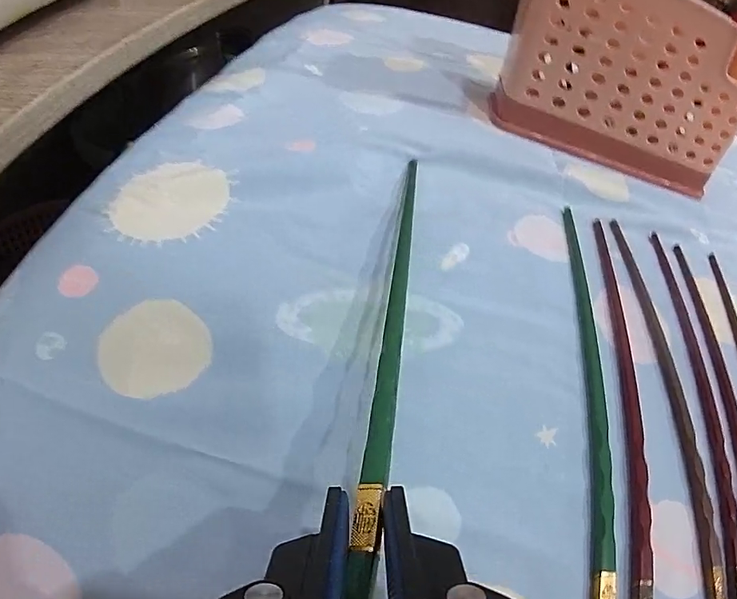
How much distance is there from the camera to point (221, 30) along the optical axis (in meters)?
0.554

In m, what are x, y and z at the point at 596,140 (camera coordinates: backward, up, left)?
(-0.313, 0.118, -0.161)

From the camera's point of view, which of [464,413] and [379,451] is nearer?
[379,451]

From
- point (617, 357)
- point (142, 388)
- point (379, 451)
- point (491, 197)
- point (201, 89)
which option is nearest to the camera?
point (379, 451)

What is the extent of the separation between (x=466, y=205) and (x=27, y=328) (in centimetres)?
22.4

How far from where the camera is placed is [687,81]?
0.854 feet

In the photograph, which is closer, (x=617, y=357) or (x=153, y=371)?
(x=153, y=371)

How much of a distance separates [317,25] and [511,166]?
10.47 inches

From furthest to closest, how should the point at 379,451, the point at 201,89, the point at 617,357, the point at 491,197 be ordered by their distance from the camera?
1. the point at 201,89
2. the point at 491,197
3. the point at 617,357
4. the point at 379,451

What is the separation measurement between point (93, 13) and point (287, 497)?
0.350 m

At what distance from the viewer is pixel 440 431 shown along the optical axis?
0.171m

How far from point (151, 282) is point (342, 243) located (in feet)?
0.288

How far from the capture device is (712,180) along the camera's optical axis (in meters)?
0.357

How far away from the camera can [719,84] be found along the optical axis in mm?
254

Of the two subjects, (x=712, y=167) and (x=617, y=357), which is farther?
(x=712, y=167)

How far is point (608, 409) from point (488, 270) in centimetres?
8.5

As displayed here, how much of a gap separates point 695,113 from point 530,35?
0.131 metres

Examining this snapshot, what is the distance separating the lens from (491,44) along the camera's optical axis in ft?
1.501

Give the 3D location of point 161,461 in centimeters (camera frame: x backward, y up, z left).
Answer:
(-15.0, -5.3, 7.1)

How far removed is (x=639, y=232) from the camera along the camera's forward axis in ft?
0.890

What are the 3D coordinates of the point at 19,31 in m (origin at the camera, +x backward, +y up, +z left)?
(-0.256, 0.212, 0.252)

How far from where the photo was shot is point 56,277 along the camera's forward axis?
0.195 metres

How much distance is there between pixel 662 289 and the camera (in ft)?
0.794
